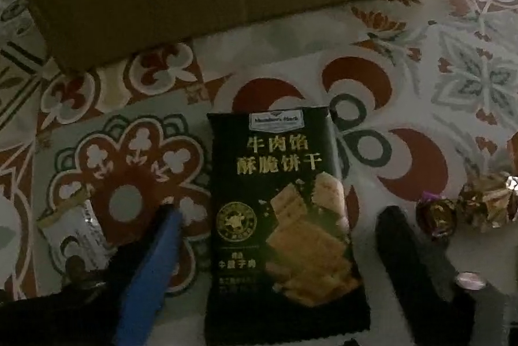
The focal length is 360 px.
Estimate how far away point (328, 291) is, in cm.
10.1
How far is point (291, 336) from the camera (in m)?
0.096
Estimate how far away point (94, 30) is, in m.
0.149
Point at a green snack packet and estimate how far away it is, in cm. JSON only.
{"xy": [285, 271], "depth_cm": 10.3}
